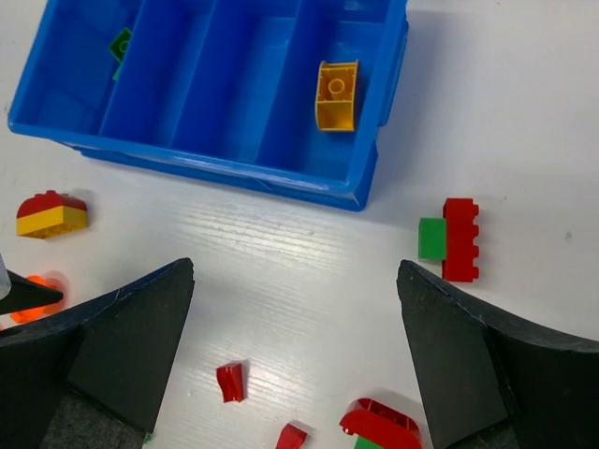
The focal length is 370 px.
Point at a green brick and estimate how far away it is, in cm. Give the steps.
Position in the image: (433, 228)
Opposite edges: (432, 218), (432, 259)
Size in the image = 259 - 218 = 41 px
Real size ≈ 3.1 cm
Depth = focal length * real size / size in the image = 370 * 3.1 / 41 = 28.0 cm
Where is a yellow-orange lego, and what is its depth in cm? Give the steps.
Position in the image: (338, 79)
Opposite edges: (334, 131), (337, 63)
Size in the image = sqrt((337 - 334)^2 + (131 - 63)^2) = 68 px
Real size ≈ 5.8 cm
Depth = focal length * real size / size in the image = 370 * 5.8 / 68 = 31.6 cm
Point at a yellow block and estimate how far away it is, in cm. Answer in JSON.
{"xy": [54, 222], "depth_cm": 38.1}
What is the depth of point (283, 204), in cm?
35.0
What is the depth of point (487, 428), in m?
0.075
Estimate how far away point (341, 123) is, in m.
0.314
